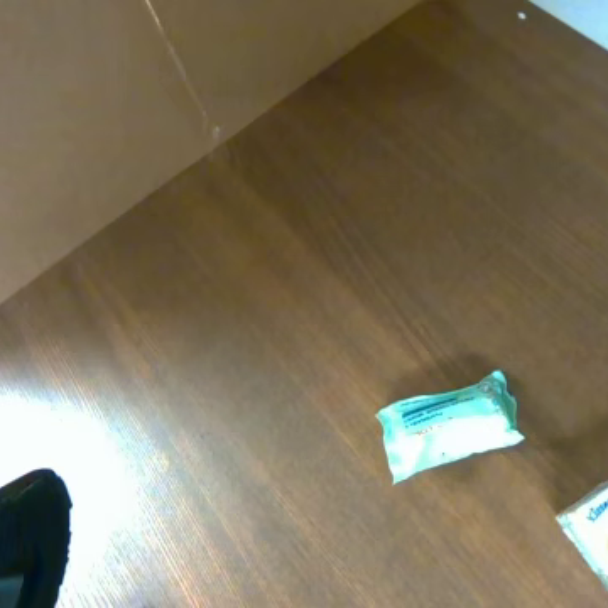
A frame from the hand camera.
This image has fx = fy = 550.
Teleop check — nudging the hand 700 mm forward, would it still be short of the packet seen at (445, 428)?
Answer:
no
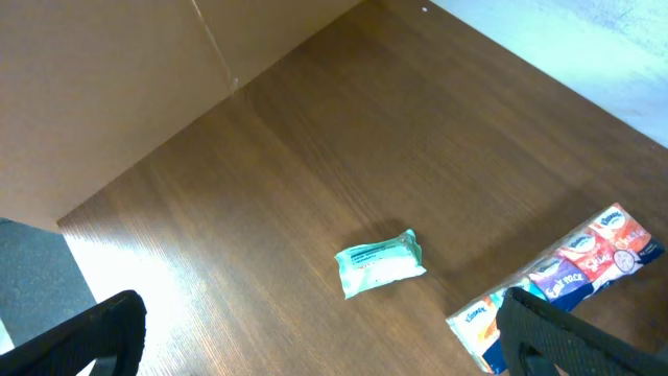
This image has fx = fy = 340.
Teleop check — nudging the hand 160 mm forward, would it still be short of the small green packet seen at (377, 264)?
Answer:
yes
